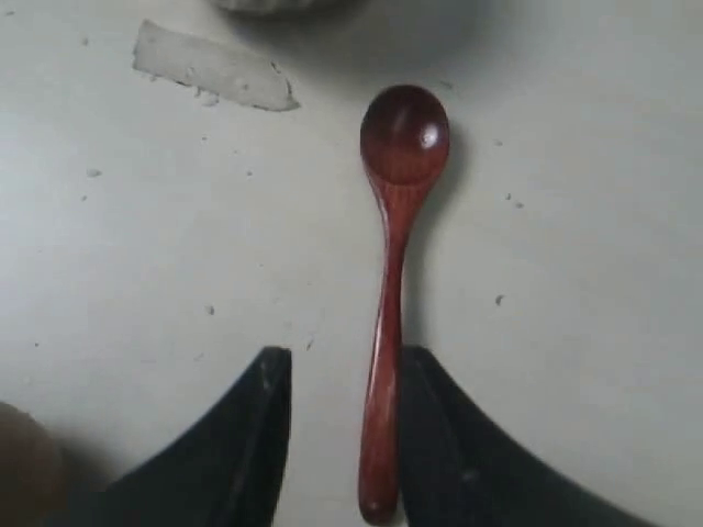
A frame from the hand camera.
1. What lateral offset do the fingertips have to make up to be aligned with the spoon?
0.028 m right
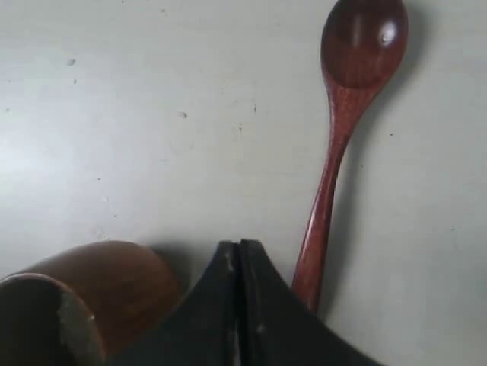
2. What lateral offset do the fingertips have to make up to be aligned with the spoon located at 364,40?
0.060 m right
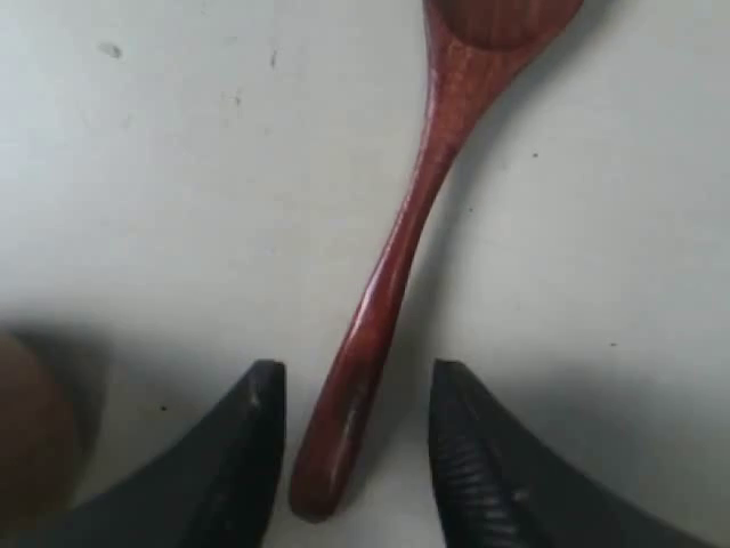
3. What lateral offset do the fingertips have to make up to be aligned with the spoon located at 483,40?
0.029 m right
